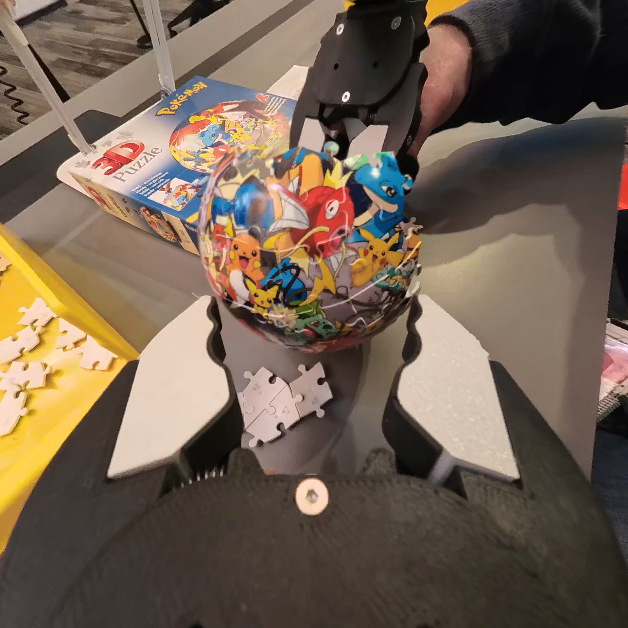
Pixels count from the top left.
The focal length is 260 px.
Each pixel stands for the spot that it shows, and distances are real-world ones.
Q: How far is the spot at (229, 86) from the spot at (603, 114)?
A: about 43.7 centimeters
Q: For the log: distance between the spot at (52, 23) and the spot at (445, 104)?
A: about 489.6 centimeters
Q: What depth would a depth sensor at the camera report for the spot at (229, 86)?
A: about 30.2 centimeters
